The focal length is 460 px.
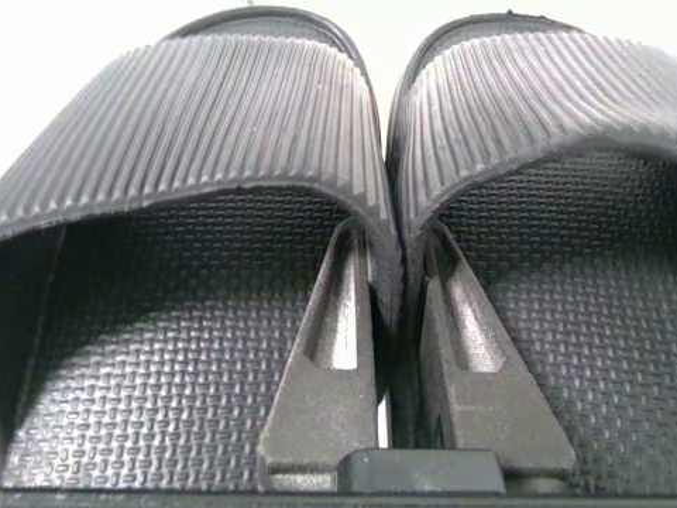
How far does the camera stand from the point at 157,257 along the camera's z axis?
0.417 ft

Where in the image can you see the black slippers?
[233,115]

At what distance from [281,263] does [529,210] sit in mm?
69

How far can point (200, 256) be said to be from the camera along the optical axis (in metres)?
0.128

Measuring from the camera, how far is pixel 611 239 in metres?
0.123

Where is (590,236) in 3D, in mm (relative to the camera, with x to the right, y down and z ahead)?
(70, -5, 125)

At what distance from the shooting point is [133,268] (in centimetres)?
11.4

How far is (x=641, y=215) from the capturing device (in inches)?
4.84

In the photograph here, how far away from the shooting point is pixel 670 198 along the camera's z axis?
0.378 ft

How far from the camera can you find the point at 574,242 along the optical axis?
12.5cm

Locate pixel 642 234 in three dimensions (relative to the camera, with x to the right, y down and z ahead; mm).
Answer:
(82, -5, 121)

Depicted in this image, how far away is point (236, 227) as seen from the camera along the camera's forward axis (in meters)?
0.129
